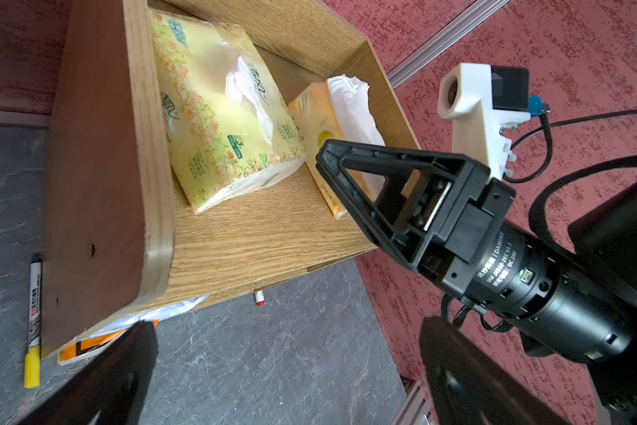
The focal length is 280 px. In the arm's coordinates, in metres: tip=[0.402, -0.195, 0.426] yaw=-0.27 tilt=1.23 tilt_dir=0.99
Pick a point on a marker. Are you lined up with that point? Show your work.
Marker: pixel (34, 320)
Spot straight below the gripper: (77, 383)
Error right in the picture ~ -0.070 m
Error up in the picture ~ 0.057 m
Picture right, in the arm's axes = (cos(yaw), sin(yaw)) = (cos(-0.27), sin(-0.27)) = (0.964, -0.267)
Picture up, in the arm's axes = (-sin(yaw), cos(yaw)) = (0.267, 0.964)
Move = error right * picture right + error up * picture up = -0.070 * (0.964, -0.267) + 0.057 * (0.267, 0.964) = (-0.052, 0.074) m
New position = tip + move = (0.402, -0.195) + (-0.052, 0.074) = (0.350, -0.121) m
Distance to move = sqrt((-0.052)**2 + 0.074**2) = 0.090 m
Lined up (within 0.02 m)? 0.090 >= 0.02, so no
